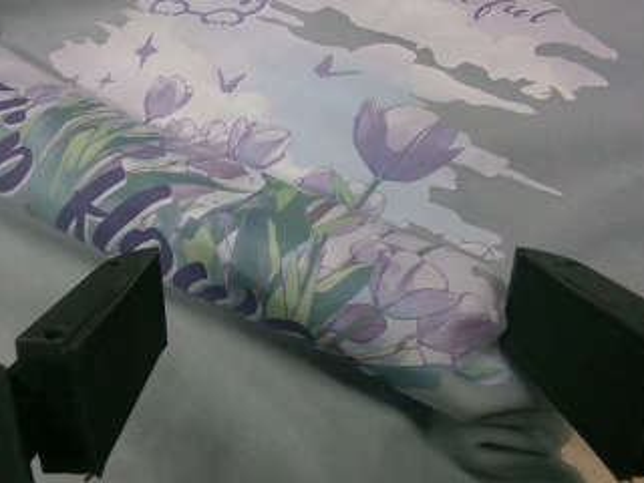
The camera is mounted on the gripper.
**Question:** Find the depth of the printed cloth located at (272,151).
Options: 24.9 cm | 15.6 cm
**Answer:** 15.6 cm

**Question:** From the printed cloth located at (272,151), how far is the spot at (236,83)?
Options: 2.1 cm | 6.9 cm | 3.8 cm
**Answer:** 3.8 cm

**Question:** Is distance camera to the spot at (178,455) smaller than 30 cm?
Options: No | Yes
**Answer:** Yes

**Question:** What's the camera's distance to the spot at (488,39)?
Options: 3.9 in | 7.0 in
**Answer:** 7.0 in

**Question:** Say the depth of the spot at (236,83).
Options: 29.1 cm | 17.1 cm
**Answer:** 17.1 cm

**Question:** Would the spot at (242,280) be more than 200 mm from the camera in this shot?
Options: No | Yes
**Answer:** No

